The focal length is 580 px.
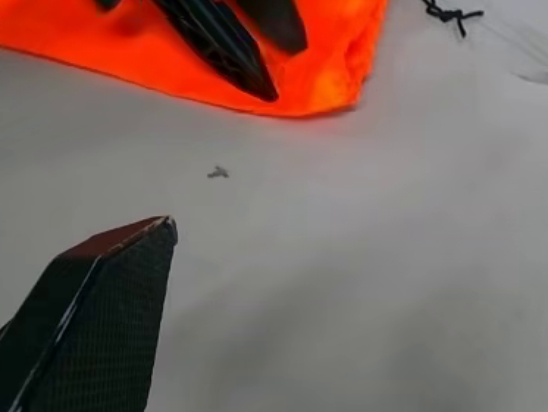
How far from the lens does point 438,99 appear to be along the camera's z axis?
29.6 centimetres

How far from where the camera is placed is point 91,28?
293mm

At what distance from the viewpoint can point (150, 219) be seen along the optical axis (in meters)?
0.104

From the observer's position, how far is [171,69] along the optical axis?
0.928 ft

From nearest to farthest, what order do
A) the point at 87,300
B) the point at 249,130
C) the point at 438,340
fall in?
the point at 87,300 → the point at 438,340 → the point at 249,130

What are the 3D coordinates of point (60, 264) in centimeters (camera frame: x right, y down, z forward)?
(-2.8, 0.8, 8.1)

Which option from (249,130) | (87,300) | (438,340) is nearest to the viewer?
(87,300)

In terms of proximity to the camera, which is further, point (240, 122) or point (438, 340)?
point (240, 122)

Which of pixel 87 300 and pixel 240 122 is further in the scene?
pixel 240 122

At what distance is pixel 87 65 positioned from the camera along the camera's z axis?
0.283 meters

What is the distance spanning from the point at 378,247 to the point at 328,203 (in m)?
0.029

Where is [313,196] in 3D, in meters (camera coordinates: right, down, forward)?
(0.017, -0.004, 0.247)

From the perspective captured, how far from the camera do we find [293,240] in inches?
9.10

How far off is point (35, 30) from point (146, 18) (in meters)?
0.054

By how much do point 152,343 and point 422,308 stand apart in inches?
5.65

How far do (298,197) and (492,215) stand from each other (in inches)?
3.38

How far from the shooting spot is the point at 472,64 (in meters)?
0.319

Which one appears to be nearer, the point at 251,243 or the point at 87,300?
the point at 87,300

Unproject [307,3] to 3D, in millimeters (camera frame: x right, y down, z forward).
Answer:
(19, -110, 310)

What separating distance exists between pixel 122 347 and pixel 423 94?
0.820 ft

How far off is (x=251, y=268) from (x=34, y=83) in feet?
0.467

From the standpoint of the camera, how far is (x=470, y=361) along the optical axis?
20.2 centimetres

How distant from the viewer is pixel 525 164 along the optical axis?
271 mm
